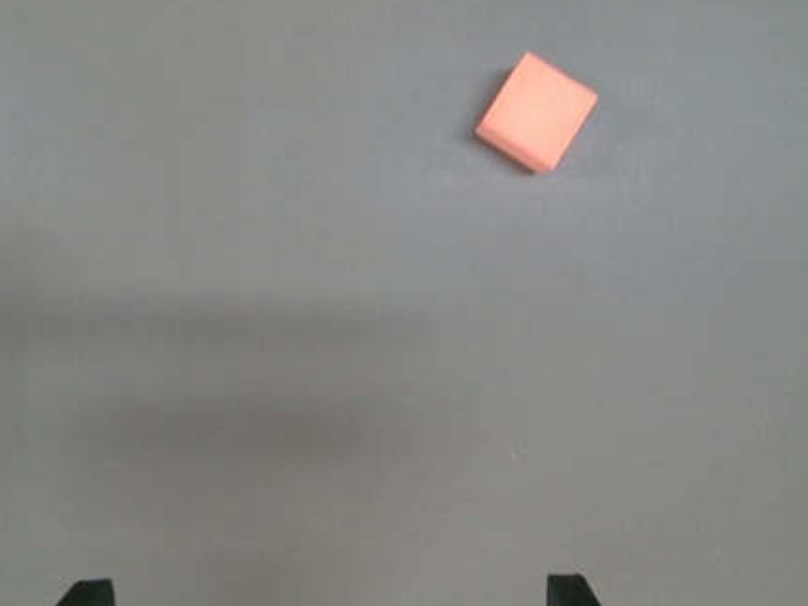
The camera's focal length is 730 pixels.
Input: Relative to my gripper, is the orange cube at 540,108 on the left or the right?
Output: right
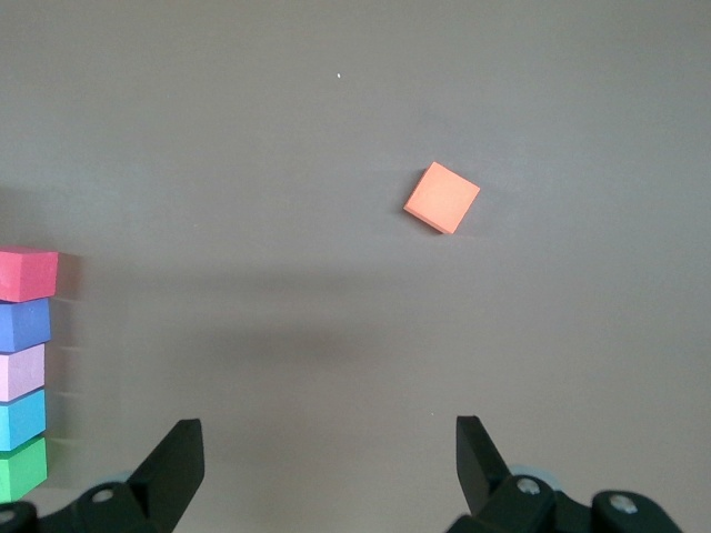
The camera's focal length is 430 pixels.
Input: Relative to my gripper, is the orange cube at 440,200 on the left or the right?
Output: right
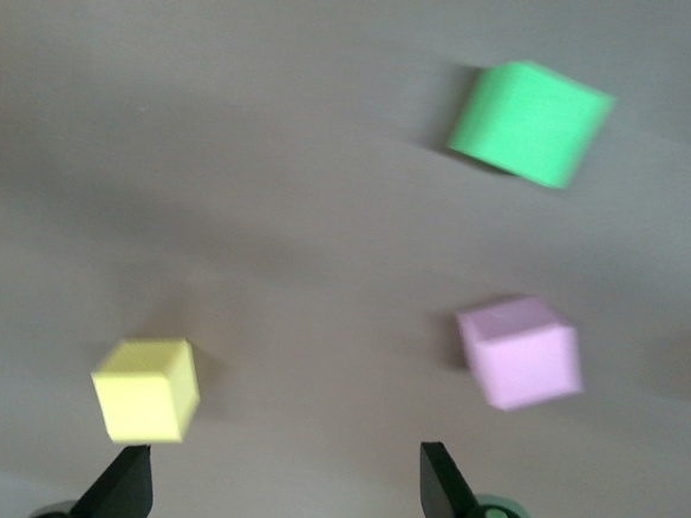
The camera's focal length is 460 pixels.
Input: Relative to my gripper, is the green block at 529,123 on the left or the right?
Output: right
